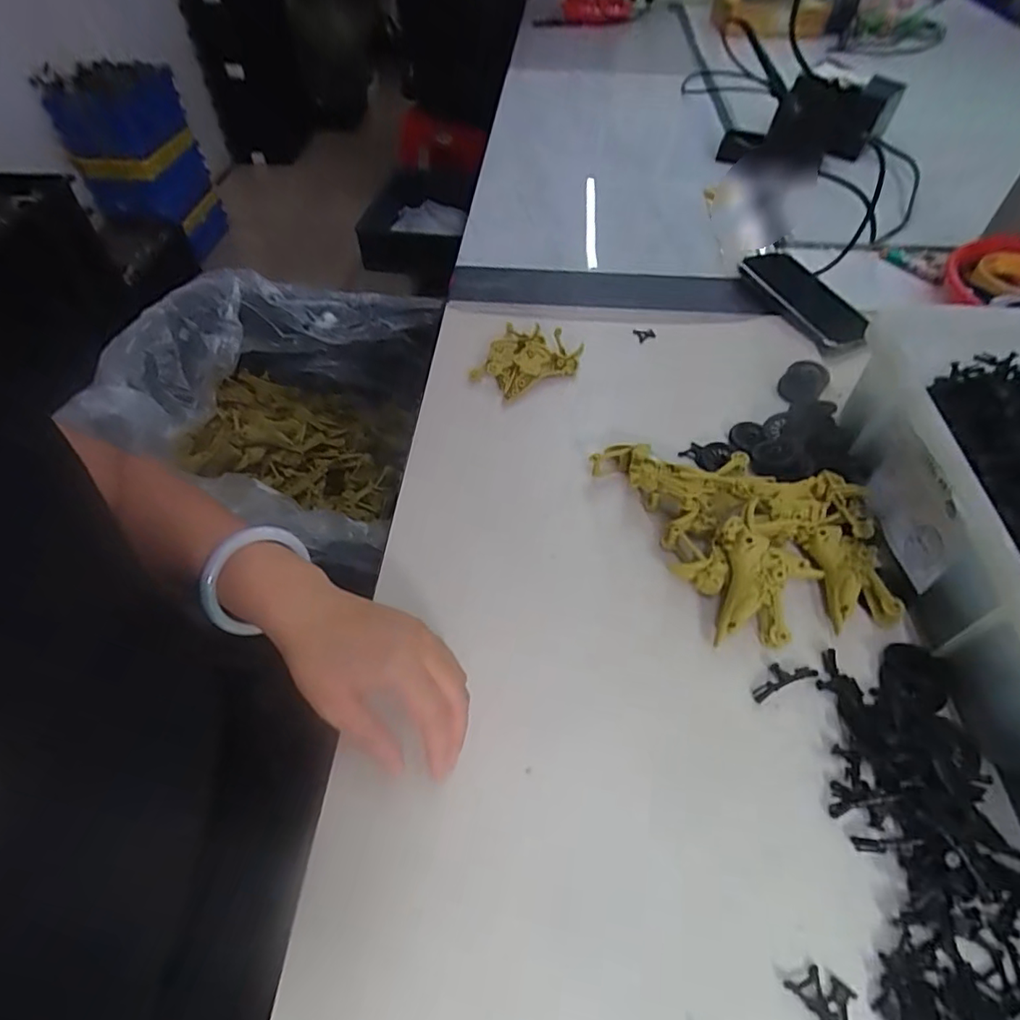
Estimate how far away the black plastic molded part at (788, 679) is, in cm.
36.0
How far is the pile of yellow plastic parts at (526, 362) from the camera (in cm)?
54.6
